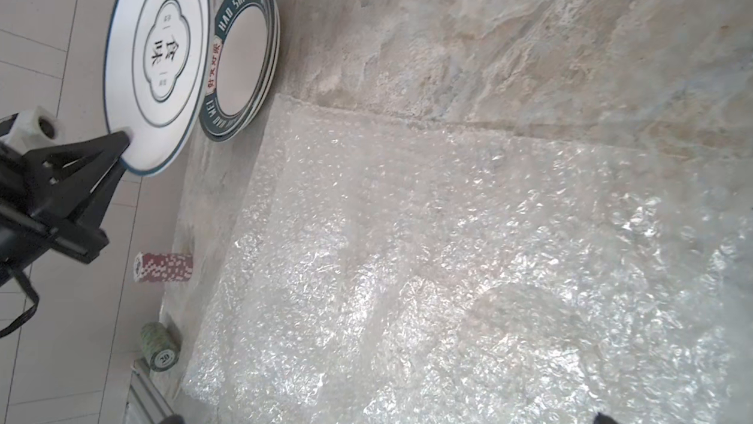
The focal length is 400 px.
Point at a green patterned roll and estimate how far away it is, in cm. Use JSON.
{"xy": [161, 345], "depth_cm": 59.0}
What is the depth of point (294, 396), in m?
0.403
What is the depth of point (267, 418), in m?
0.429
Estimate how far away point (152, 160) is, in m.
0.344
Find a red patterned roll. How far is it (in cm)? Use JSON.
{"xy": [163, 268], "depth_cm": 59.0}
